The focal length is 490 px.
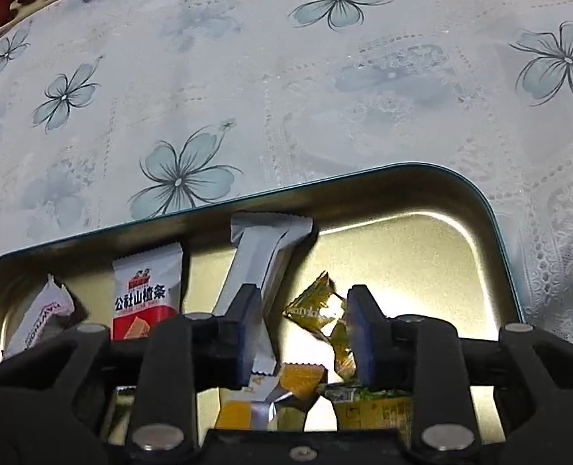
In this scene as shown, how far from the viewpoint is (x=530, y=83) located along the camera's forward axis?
25.0 cm

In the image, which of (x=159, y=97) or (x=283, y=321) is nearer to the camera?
(x=283, y=321)

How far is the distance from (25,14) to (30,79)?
0.472 feet

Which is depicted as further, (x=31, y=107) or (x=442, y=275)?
(x=31, y=107)

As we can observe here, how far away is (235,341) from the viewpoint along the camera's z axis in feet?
0.34

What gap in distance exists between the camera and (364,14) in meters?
0.33

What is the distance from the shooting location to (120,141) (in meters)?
0.34

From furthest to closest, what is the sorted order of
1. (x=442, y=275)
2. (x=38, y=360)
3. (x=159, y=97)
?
1. (x=159, y=97)
2. (x=442, y=275)
3. (x=38, y=360)

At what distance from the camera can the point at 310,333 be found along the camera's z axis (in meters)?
0.23

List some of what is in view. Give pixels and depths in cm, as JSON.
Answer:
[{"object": "grey-white packet", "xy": [266, 263], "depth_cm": 23.3}, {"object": "tin", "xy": [360, 181], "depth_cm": 22.9}, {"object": "gold candy", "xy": [316, 313], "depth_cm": 23.1}]

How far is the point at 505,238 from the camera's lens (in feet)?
0.73

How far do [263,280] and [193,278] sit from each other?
0.05 metres

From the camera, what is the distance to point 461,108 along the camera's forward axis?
264 mm

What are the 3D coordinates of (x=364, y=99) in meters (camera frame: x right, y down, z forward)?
(0.047, -0.080, 0.290)

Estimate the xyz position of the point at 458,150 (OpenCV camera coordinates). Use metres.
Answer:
(0.093, -0.043, 0.253)

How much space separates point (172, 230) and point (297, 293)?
0.07 metres

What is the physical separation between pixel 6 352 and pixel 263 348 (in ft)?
0.57

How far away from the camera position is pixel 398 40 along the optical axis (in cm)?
30.3
